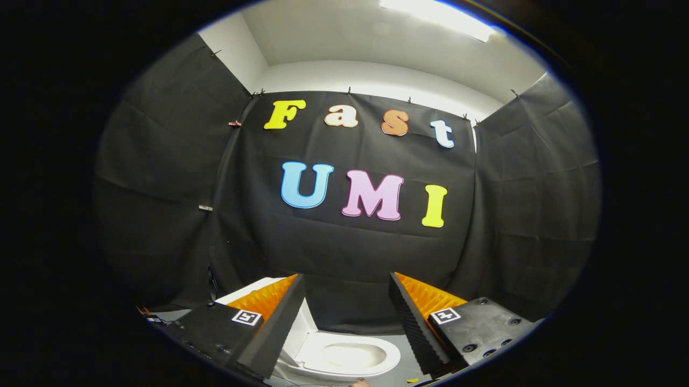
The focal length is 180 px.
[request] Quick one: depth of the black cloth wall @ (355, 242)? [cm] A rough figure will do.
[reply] Approximately 99 centimetres.
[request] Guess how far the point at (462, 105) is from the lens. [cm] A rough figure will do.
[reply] It's 141 centimetres away.
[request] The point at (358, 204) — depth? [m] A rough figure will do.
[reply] It's roughly 1.06 metres from the lens.
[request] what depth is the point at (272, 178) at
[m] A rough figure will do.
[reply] Maybe 1.06 metres.
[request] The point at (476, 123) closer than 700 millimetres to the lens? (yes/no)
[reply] No.
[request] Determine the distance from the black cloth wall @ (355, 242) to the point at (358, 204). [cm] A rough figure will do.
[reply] approx 26 centimetres
